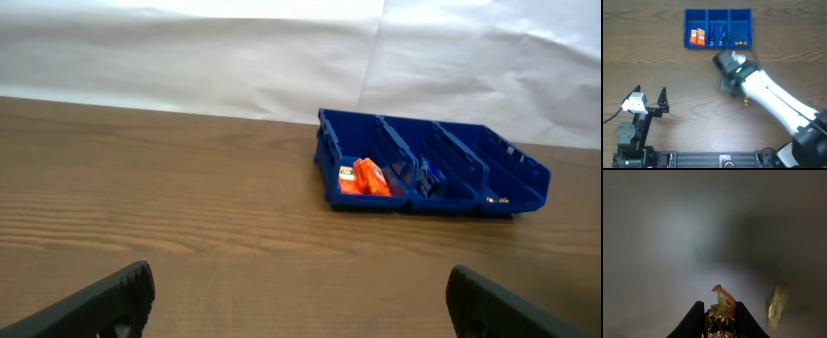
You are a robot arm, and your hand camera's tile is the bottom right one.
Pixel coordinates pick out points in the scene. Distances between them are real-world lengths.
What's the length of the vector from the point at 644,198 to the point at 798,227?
Around 0.200 m.
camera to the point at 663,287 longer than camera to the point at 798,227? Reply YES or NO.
YES.
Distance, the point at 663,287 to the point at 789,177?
Around 0.217 m.
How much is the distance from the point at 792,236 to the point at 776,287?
Around 0.071 m.
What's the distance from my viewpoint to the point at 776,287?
Around 0.202 m.
